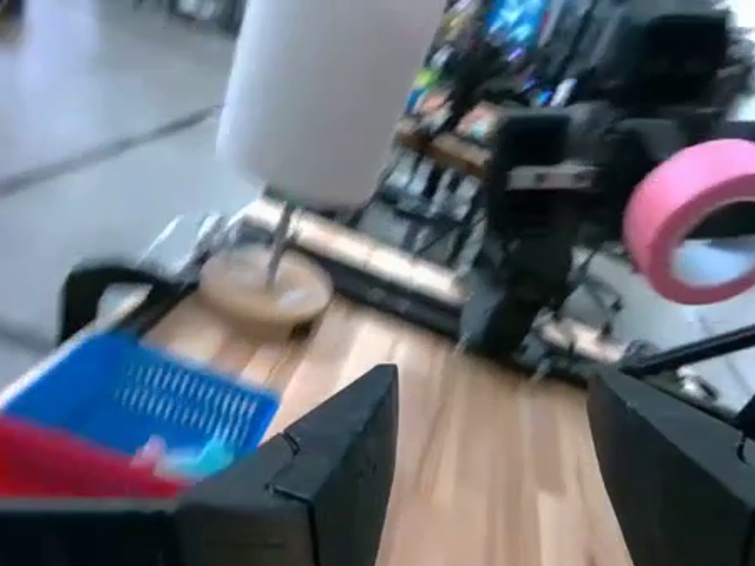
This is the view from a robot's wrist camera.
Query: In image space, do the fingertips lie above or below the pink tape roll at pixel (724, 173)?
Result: Below.
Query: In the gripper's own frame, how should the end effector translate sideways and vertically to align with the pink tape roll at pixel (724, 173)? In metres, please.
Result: Right by 0.087 metres; up by 0.035 metres.
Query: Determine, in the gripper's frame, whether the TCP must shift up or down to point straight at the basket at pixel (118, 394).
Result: Down.
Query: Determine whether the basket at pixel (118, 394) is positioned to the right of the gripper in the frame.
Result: No.
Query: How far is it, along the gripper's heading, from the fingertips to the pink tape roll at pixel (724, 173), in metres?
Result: 0.099 metres.
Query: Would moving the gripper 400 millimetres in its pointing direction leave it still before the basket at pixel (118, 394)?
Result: No.
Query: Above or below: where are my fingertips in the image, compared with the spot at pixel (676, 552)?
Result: Above.
